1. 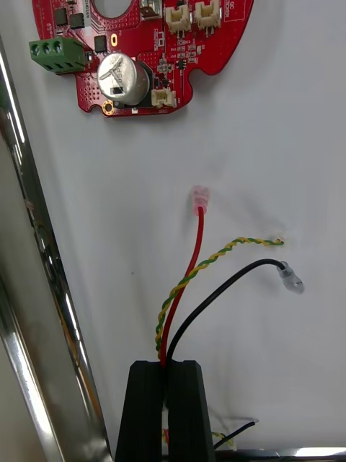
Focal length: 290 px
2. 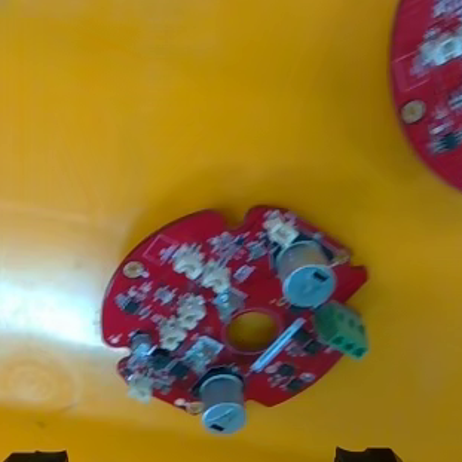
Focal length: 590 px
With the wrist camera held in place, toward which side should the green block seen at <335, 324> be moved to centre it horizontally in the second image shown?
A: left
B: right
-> A
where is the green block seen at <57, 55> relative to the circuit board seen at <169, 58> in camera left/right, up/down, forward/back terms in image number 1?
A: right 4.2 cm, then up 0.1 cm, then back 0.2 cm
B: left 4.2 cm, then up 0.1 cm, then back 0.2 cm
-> B
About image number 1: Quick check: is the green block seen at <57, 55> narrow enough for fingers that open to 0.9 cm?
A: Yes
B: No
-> B
